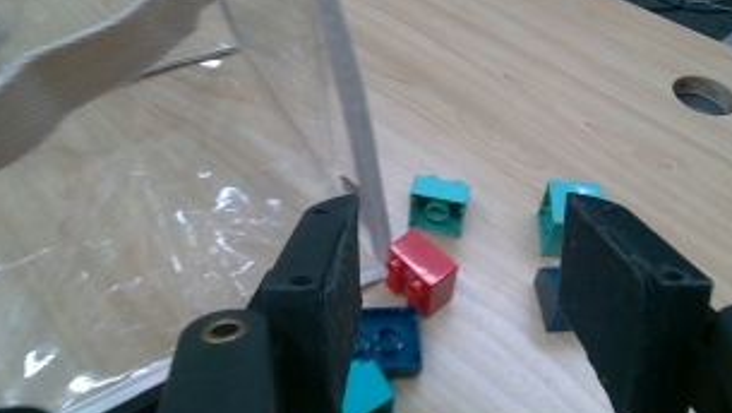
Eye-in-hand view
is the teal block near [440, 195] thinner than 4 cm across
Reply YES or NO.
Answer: YES
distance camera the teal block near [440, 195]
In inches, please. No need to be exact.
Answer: The camera is 11 in from the teal block near [440, 195].
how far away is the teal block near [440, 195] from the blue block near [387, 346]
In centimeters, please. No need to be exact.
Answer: It's about 8 cm.
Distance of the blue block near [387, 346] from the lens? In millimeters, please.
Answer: Somewhere near 247 mm.
